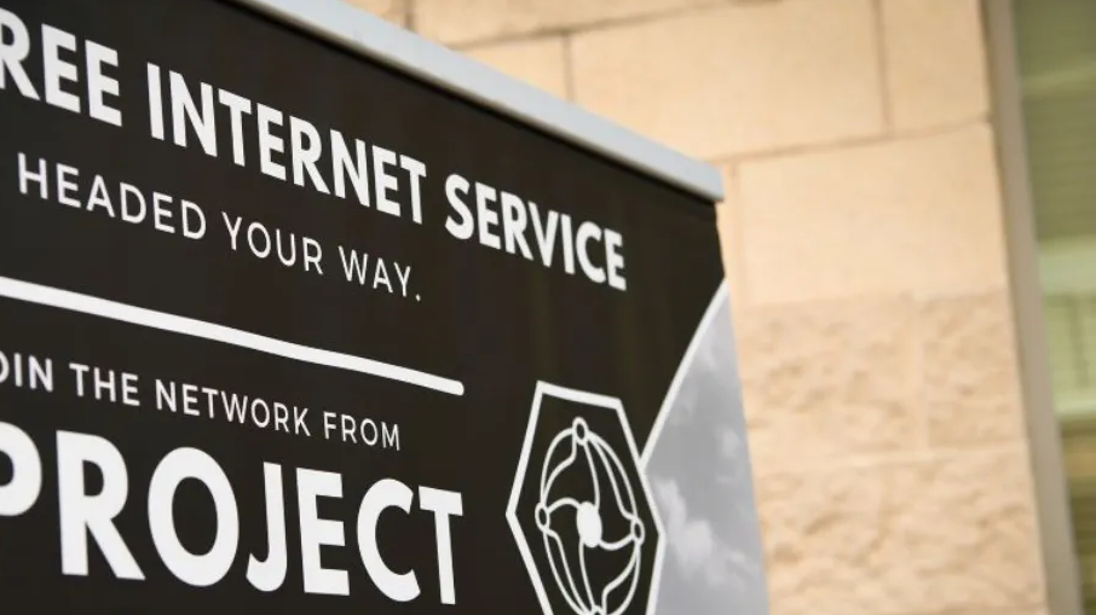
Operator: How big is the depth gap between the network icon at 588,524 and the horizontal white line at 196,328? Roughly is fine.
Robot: 0.3 meters
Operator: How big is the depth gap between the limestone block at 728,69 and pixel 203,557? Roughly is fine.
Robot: 1.5 meters
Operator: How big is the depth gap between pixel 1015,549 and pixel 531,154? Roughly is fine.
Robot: 0.9 meters
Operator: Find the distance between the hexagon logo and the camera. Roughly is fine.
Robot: 2.2 meters
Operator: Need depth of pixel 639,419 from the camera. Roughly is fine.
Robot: 2.3 meters
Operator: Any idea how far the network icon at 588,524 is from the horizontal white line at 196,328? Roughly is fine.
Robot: 0.5 meters
